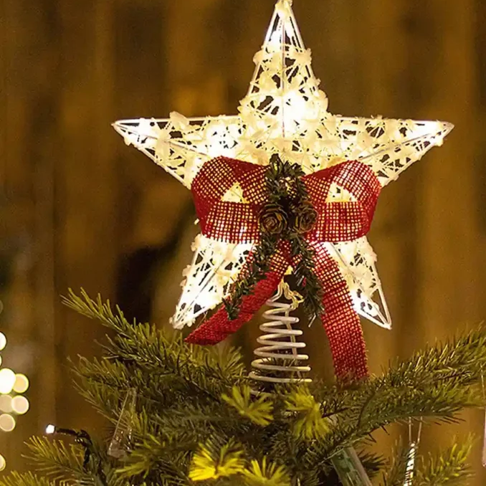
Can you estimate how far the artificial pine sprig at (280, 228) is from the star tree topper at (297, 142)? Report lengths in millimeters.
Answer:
91
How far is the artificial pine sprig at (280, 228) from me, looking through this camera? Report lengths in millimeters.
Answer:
668
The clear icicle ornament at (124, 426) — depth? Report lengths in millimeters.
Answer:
669
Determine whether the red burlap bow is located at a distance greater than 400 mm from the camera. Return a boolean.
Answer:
True
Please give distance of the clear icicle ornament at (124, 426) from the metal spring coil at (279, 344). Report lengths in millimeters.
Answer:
122
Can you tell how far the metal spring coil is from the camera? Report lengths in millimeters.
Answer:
727
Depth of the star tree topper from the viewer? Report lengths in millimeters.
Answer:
737
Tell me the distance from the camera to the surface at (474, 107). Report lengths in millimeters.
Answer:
957
